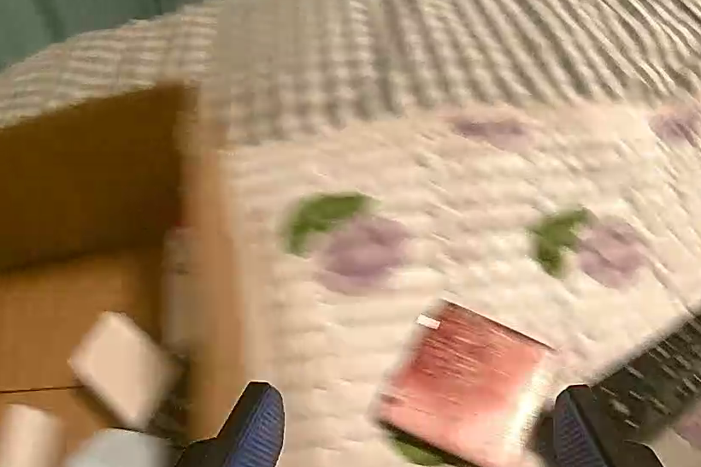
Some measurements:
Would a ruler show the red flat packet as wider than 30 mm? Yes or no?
Yes.
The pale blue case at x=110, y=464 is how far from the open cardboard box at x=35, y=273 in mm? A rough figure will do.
About 155 mm.
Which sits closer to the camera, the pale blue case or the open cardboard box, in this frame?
The pale blue case.
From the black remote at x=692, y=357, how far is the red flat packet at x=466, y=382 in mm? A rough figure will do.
About 114 mm.
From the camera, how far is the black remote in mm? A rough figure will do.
About 230 mm.
